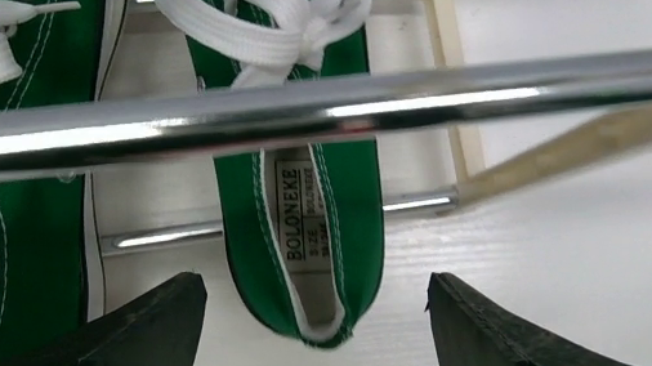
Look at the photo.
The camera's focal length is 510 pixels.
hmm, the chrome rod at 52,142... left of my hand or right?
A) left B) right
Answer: A)
